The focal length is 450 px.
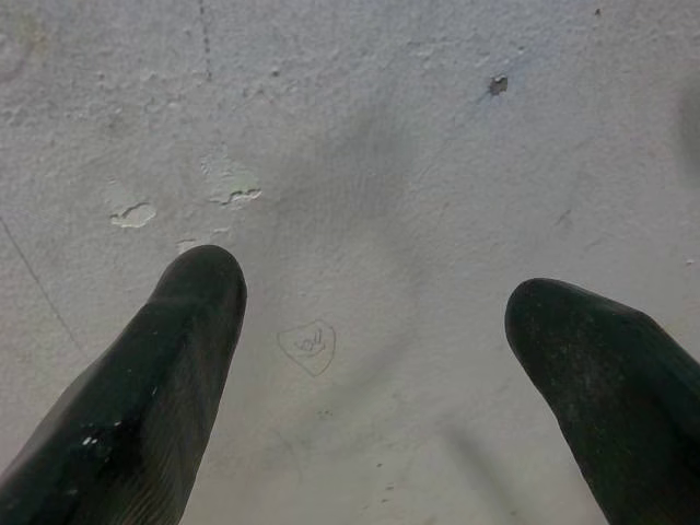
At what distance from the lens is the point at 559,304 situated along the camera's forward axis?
0.285 ft

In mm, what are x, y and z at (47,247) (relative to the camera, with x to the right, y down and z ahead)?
(-110, -4, 160)

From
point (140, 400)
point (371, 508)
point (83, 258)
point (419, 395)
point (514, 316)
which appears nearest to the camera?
point (140, 400)

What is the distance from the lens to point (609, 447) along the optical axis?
70 millimetres

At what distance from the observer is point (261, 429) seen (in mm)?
248

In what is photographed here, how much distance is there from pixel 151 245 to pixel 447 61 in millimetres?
127

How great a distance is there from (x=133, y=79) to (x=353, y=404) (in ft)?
0.638

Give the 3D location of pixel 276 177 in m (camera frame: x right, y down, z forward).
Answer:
(-0.028, -0.030, 0.164)

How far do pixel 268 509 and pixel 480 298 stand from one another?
0.206 metres

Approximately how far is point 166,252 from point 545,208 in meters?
0.163

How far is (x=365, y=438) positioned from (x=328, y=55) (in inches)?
8.76

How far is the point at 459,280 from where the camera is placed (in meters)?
0.216

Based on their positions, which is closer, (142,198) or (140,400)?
(140,400)

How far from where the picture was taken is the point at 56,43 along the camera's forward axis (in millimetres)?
125

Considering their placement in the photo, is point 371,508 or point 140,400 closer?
point 140,400

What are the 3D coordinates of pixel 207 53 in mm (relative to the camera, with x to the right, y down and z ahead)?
(-44, -63, 134)

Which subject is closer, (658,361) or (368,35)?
(658,361)

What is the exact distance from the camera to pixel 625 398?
0.066 meters

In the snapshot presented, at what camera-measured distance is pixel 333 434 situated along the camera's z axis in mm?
266

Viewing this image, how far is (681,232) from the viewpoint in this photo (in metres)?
0.229

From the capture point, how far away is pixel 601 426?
2.83 inches

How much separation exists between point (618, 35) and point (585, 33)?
1.4 cm

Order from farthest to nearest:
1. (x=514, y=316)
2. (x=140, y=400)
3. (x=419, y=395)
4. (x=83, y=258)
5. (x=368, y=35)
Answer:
(x=419, y=395), (x=83, y=258), (x=368, y=35), (x=514, y=316), (x=140, y=400)
